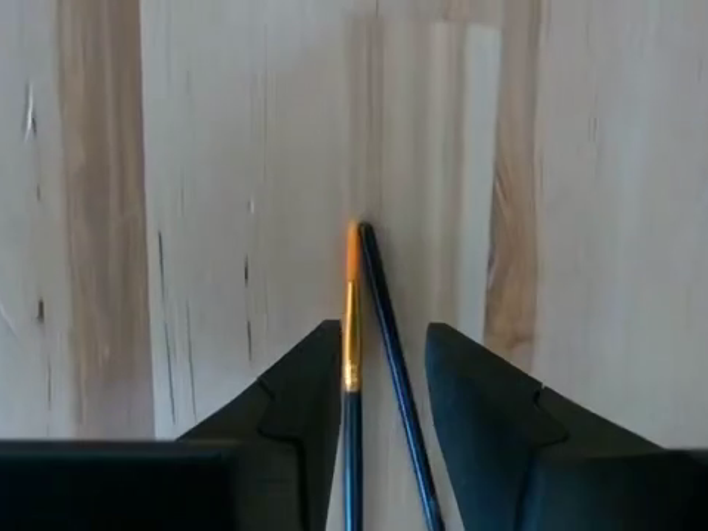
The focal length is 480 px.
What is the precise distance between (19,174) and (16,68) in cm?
2.3

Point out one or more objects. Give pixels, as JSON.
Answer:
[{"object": "orange-ferruled brush", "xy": [350, 347]}]

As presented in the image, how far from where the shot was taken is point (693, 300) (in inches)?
5.66

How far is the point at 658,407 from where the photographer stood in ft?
0.481

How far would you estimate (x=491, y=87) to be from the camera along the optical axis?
0.124 meters

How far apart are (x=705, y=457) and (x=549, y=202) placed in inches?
4.08

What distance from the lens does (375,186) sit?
0.122 meters

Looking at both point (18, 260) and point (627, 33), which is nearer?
point (18, 260)

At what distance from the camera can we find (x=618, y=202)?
5.32 inches

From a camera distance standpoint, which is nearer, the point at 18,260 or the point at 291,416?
the point at 291,416

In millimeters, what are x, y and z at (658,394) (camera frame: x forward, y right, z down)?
(146, 93, 39)

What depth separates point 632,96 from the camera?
0.132m

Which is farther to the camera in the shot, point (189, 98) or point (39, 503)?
point (189, 98)

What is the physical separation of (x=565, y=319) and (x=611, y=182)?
0.040 metres

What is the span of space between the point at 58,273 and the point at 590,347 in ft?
0.470

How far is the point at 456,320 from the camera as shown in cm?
13.1

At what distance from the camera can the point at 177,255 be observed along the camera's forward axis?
0.378 ft

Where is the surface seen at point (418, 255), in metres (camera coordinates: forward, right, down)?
(0.126, 0.017, -0.002)
